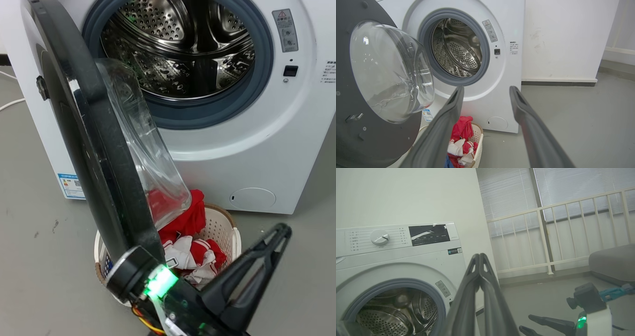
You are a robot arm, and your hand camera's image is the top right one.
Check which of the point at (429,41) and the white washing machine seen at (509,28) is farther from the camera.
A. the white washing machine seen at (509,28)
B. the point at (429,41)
B
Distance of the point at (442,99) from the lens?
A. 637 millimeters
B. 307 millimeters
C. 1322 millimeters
A
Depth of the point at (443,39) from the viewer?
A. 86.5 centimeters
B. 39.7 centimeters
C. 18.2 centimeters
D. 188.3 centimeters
A
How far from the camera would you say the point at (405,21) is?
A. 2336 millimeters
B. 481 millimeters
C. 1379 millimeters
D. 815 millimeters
B
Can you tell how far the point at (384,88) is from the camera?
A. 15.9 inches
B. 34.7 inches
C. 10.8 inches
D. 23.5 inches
C
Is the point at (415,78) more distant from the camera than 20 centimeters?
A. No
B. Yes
B
